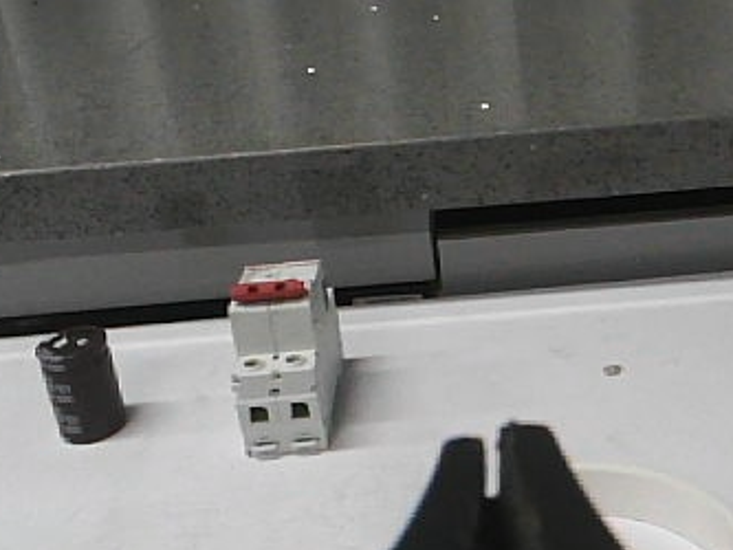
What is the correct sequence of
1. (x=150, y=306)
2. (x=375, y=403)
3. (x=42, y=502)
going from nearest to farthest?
(x=42, y=502)
(x=375, y=403)
(x=150, y=306)

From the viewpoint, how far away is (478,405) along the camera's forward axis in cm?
50.1

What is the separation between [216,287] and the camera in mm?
611

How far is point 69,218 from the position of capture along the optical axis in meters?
0.586

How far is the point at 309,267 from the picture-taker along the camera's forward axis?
0.500 meters

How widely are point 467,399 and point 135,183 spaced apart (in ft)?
0.677

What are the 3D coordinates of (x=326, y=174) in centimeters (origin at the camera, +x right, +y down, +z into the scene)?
(-2.0, -5.2, 56.2)

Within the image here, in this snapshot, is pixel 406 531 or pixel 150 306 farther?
pixel 150 306

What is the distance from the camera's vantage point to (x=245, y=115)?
24.68 inches

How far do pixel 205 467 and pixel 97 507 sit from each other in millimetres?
46

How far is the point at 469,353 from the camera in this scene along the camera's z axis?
0.545m

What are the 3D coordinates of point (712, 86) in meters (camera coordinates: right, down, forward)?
(0.188, -0.103, 0.573)

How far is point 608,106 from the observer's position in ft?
1.848

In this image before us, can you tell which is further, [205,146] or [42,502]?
[205,146]

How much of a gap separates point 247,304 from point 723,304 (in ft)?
0.812

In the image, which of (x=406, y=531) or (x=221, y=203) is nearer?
(x=406, y=531)

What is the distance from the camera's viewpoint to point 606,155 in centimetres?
54.2

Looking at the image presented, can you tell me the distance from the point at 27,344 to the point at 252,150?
0.169 meters

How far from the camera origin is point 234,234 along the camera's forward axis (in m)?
0.591

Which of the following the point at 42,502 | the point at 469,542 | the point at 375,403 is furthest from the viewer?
the point at 375,403

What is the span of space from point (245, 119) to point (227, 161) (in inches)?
2.43

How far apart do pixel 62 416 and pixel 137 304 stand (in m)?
0.119

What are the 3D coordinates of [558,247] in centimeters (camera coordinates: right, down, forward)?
(10.5, -1.5, 58.8)
